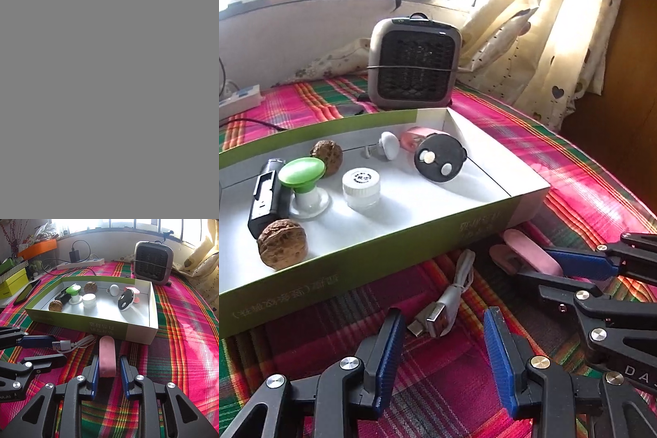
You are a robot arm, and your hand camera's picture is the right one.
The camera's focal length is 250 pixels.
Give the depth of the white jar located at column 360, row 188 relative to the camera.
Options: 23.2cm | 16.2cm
16.2cm
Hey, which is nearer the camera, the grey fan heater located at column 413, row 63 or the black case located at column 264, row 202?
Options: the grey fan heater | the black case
the black case
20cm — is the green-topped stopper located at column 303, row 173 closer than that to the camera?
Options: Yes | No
Yes
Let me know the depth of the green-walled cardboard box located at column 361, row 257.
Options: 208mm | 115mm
115mm
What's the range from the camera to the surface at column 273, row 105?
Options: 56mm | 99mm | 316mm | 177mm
316mm
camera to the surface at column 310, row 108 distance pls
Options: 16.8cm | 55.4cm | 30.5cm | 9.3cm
30.5cm
